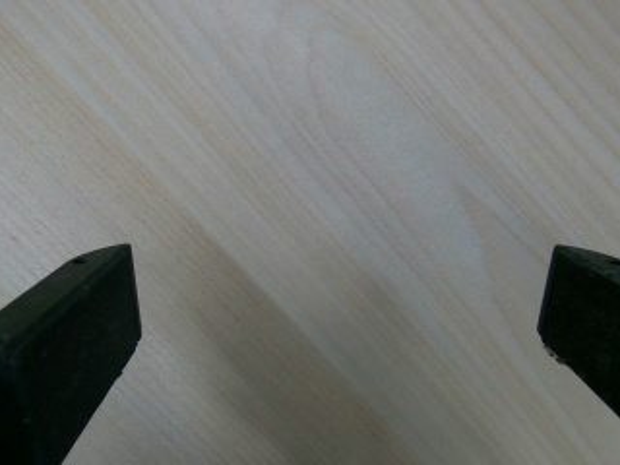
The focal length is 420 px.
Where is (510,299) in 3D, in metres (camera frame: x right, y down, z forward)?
(0.064, 0.022, 0.136)

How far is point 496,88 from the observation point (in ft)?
0.457

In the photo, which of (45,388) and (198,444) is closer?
(45,388)

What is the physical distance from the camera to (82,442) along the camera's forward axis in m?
0.117

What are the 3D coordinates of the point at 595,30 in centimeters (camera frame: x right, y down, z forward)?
(9.8, -6.9, 14.5)

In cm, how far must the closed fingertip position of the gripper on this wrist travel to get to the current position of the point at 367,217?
2.6

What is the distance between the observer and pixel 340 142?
132 mm

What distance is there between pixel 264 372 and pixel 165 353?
30 mm

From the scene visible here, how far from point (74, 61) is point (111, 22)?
0.016 m

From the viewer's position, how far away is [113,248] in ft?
0.277

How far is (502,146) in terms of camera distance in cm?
13.9

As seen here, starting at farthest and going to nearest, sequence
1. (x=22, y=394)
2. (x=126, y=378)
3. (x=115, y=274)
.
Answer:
1. (x=126, y=378)
2. (x=115, y=274)
3. (x=22, y=394)

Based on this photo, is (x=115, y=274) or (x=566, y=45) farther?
(x=566, y=45)

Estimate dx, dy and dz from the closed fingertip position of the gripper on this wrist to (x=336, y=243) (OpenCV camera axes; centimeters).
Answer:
(0.2, -0.5, 1.7)

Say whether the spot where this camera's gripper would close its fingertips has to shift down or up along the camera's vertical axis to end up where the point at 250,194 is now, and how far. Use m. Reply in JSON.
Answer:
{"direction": "up", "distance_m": 0.020}

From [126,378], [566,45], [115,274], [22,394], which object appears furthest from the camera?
[566,45]

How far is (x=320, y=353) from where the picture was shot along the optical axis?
128 millimetres

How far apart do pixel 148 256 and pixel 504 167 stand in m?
0.116

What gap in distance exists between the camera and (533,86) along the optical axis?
0.463ft

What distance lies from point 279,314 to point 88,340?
63mm

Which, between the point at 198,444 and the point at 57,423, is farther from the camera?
the point at 198,444

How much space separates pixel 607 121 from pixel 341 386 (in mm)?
126

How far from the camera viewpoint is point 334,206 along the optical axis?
130 mm

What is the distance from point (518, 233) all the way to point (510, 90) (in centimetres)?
4.7

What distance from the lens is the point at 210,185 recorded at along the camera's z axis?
4.95 inches

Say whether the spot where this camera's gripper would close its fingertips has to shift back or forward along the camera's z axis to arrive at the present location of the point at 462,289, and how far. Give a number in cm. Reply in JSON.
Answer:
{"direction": "forward", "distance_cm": 2.2}

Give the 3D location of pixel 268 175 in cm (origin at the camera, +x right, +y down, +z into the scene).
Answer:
(-1.3, -1.7, 12.8)
